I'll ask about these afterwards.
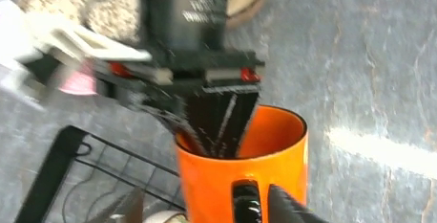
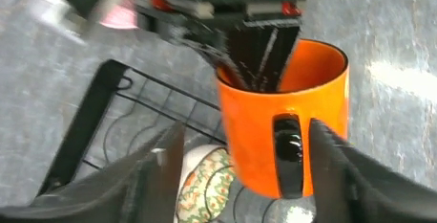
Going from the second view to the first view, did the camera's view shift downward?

no

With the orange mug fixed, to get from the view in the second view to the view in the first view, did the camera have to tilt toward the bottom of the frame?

no

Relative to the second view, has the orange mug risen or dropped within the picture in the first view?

dropped

